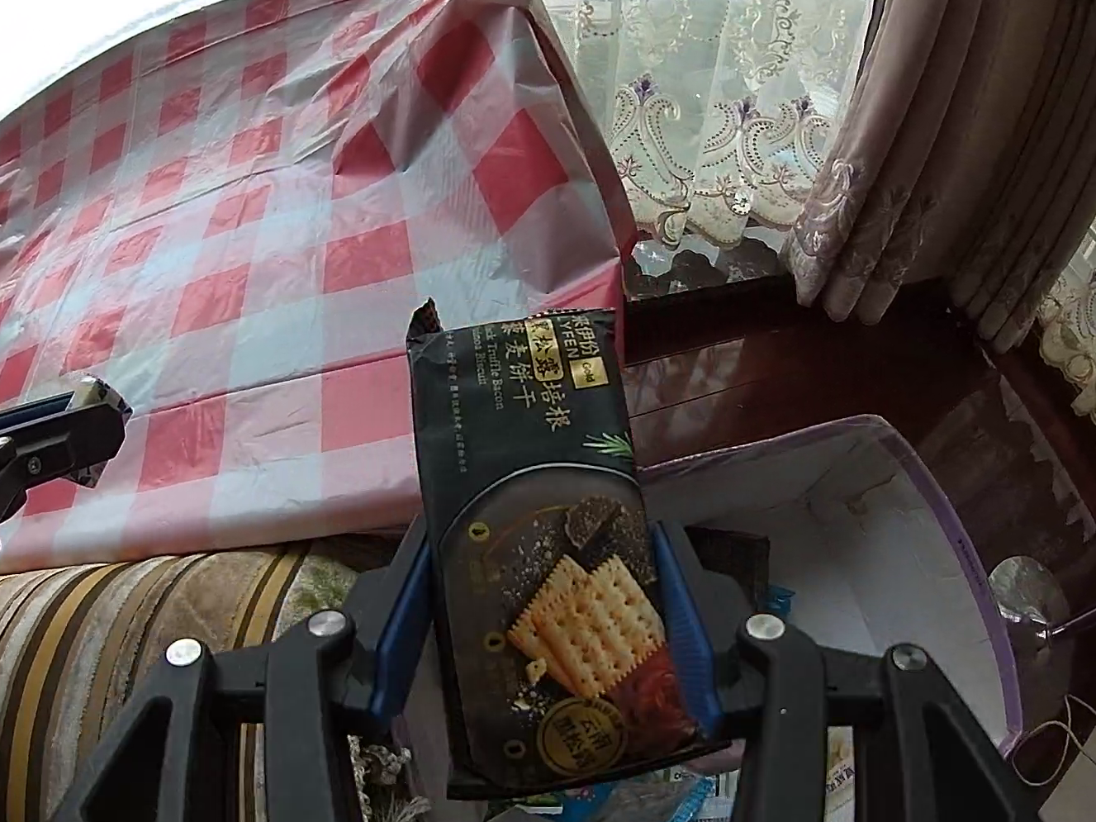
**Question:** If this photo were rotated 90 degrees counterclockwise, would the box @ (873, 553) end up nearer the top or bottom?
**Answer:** Top

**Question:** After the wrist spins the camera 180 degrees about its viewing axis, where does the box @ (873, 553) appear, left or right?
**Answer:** Left

